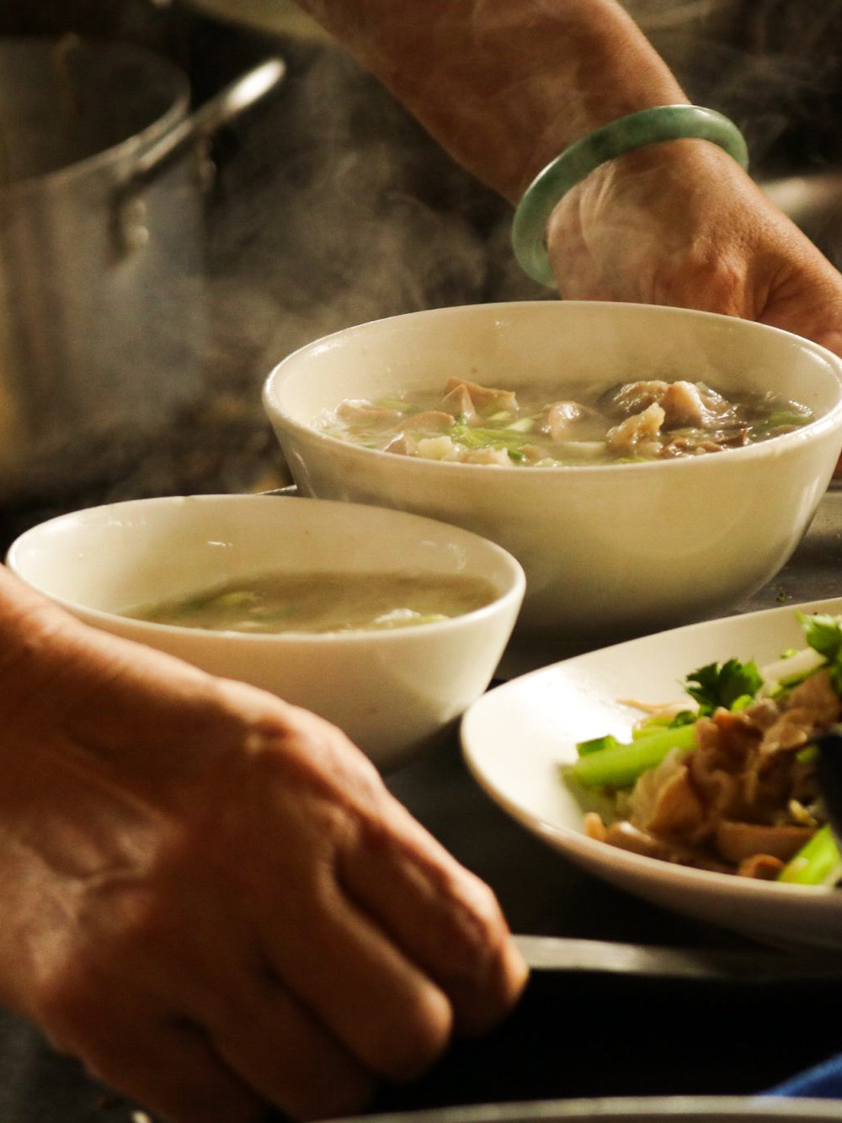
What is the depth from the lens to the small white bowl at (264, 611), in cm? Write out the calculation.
Edge pixels: (47, 521), (456, 718)
Actual span parallel to the image plane ≈ 14.3 cm
Apparent span = √((456 - 47)² + (718 - 521)²) = 454 px
Focal length ≈ 4550 px
Distance from the camera = focal length · actual span / apparent span = 4550 · 14.3 / 454 = 143.3 cm
